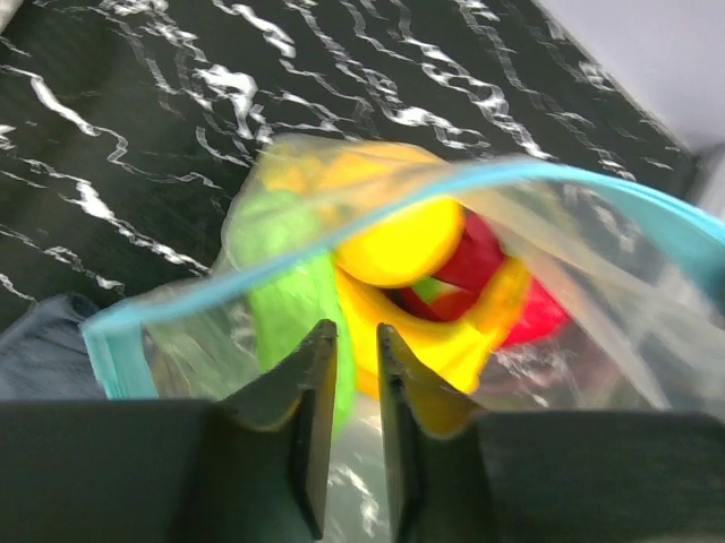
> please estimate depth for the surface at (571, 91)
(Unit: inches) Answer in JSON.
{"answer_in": 15.9}
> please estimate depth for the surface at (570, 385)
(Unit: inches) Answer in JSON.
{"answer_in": 14.6}
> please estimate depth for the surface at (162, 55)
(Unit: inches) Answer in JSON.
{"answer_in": 12.1}
